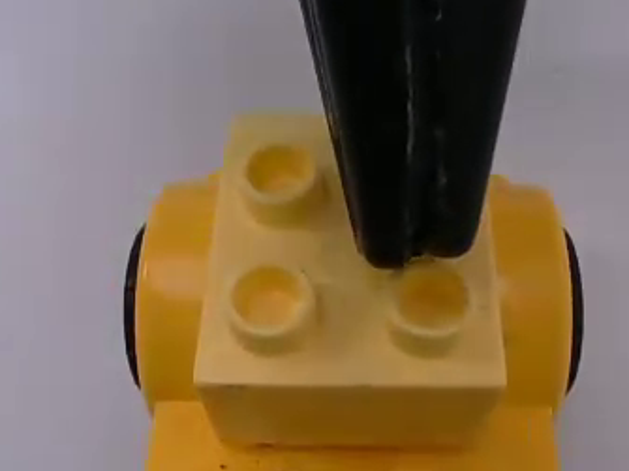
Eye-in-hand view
pixel x=466, y=188 compared to pixel x=147, y=351, nearer:
pixel x=466, y=188
the pale yellow brick @ x=348, y=372 compared to pixel x=36, y=346, nearer:
the pale yellow brick @ x=348, y=372
pixel x=258, y=256 compared to pixel x=601, y=134, nearer:
pixel x=258, y=256
pixel x=323, y=359 compared to pixel x=21, y=75, nearer:
pixel x=323, y=359
pixel x=21, y=75 to the pale yellow brick @ x=348, y=372 straight line:
4.9 inches
Euclidean pixel x=36, y=346–pixel x=147, y=351:
1.5 inches
